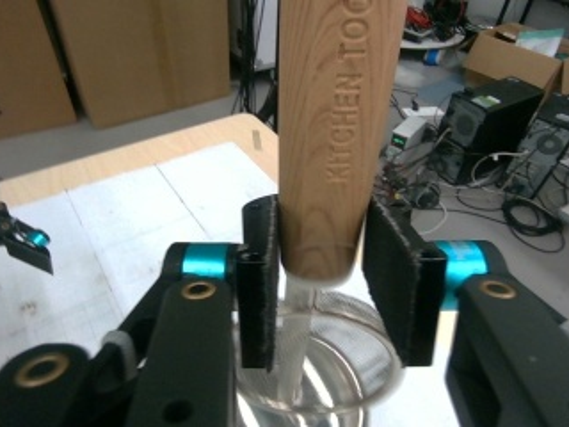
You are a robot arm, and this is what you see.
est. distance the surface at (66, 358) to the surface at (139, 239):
44.9 cm
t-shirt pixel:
T-shirt not visible
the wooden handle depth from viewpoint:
7.8 cm
